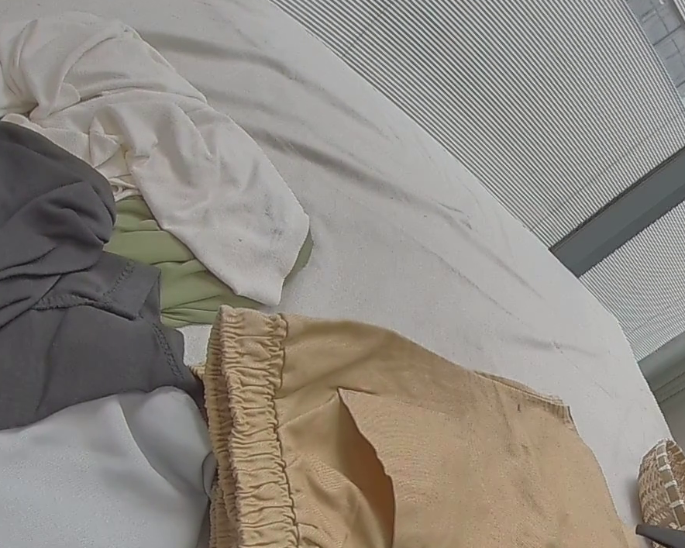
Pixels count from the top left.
Q: The point at (238, 179) is how far from the camera? Answer in inches. Number only.
A: 13.2
Q: What's the camera depth reading for the point at (146, 305)? Answer in inches. Number only.
A: 9.4
Q: Tell me the distance between the camera and the point at (182, 525). Answer in inches. Number only.
A: 6.5
Q: In terms of depth, which comes first from the camera: the point at (631, 341) or the point at (156, 315)?
A: point at (156, 315)
Q: please estimate depth for the point at (253, 184)
Answer in inches. Number only.
A: 13.6
